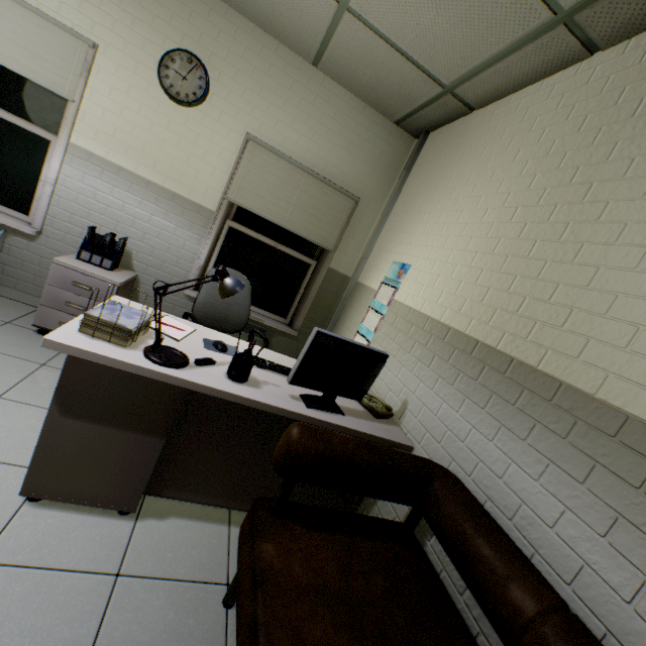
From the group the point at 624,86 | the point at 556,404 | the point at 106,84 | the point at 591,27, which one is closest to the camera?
the point at 556,404

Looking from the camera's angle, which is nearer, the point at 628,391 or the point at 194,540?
the point at 628,391

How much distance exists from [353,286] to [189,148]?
7.04 feet

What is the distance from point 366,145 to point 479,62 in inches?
57.8

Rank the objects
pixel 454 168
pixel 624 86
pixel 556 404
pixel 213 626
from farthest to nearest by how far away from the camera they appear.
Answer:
pixel 454 168, pixel 624 86, pixel 213 626, pixel 556 404

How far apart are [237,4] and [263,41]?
0.32m

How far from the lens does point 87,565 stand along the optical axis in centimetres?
141

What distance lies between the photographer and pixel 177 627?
4.42 feet

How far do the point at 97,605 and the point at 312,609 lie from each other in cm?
91

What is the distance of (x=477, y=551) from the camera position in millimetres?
1238

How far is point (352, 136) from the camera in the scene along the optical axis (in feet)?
11.4

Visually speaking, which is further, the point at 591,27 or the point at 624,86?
the point at 591,27

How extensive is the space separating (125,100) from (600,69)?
3.54m

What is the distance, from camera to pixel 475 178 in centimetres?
237

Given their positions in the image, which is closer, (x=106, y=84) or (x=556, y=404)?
(x=556, y=404)

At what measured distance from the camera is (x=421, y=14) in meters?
2.06

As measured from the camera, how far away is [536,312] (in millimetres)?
1548

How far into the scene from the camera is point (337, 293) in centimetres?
395

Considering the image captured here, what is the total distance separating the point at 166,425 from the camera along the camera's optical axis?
157 cm

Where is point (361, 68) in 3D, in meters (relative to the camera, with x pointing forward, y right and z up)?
(2.86, 0.34, 2.25)

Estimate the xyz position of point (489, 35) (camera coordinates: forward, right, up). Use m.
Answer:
(1.99, 1.02, 1.77)

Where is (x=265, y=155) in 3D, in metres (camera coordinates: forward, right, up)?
(3.28, -0.58, 1.69)

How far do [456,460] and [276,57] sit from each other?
3.75 meters
